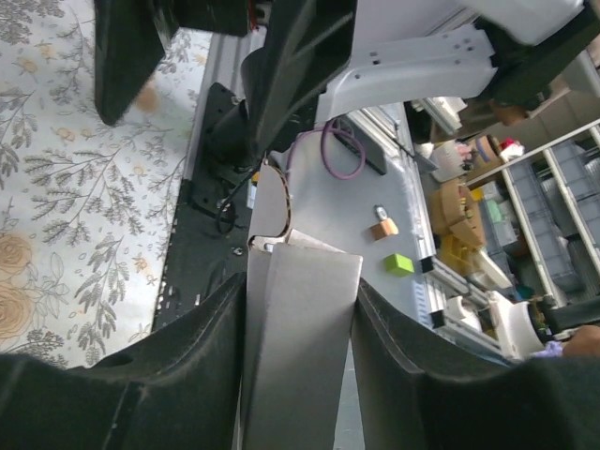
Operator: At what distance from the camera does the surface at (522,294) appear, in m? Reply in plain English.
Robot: The estimated depth of the surface at (522,294) from the camera is 3.640 m.
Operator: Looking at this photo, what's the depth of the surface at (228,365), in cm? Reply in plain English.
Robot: The surface at (228,365) sits 10.6 cm from the camera.
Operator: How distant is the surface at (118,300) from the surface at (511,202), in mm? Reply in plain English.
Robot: The real-world distance between the surface at (511,202) and the surface at (118,300) is approximately 4173 mm.
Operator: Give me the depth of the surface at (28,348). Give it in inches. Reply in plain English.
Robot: From where the picture was taken, the surface at (28,348) is about 10.6 in away.
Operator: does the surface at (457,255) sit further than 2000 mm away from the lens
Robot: Yes
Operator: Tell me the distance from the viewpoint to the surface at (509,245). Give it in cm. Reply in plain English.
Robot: The depth of the surface at (509,245) is 379.9 cm.
